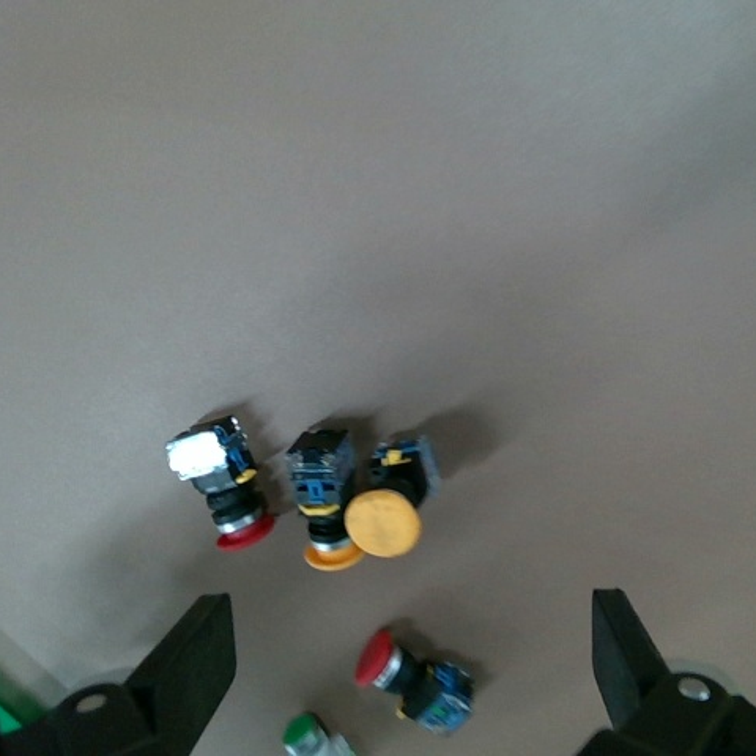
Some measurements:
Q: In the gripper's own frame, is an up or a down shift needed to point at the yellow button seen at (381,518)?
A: Down
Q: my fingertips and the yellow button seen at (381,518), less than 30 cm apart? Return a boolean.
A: True
